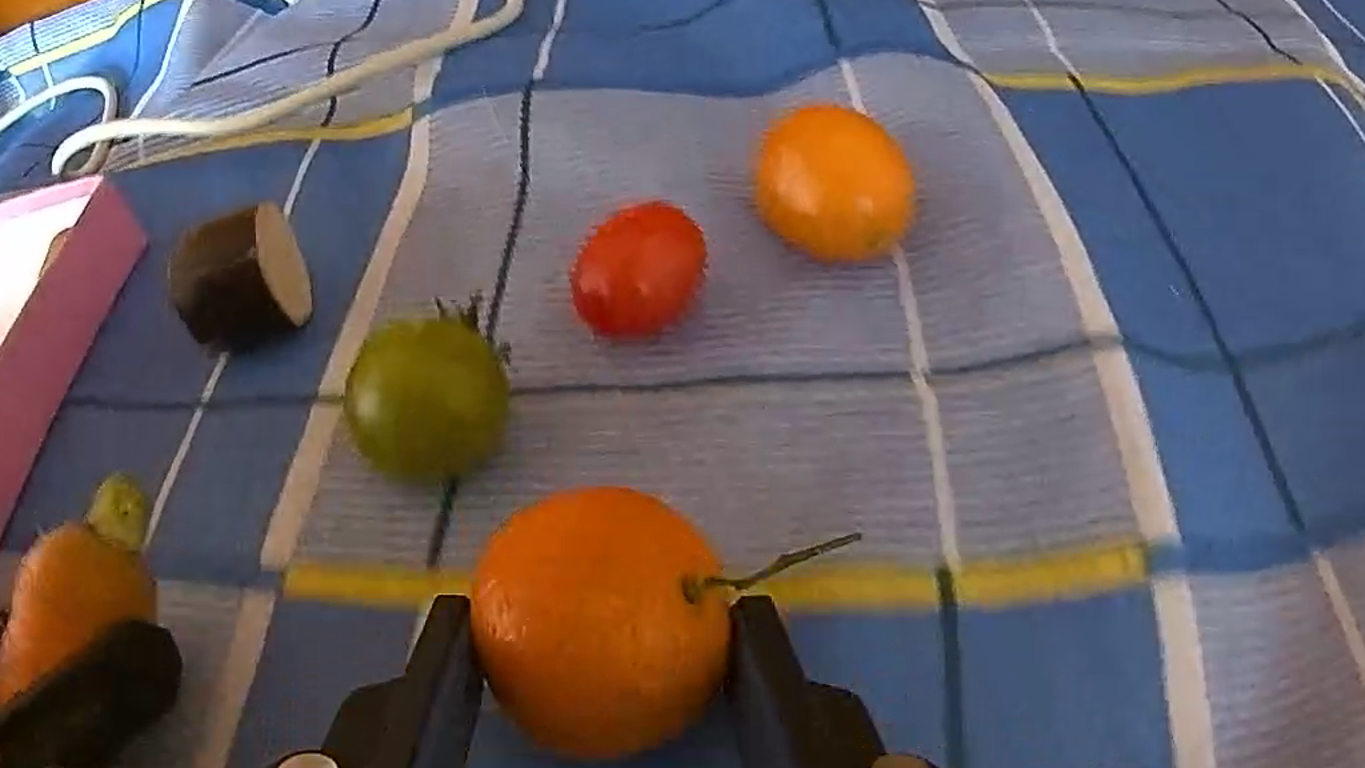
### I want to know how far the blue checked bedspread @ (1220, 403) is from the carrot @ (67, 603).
About 22.7 cm, straight-line.

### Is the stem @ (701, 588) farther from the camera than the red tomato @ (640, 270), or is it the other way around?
The red tomato is deeper.

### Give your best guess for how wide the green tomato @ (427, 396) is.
It's about 3.4 cm across.

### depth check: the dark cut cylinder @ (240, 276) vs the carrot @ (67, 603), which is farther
It's the dark cut cylinder.

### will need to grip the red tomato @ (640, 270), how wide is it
About 2.9 cm across.

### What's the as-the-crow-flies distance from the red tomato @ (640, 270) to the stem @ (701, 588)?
~7.9 cm

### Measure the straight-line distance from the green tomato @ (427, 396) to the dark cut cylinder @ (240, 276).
roughly 7.0 cm

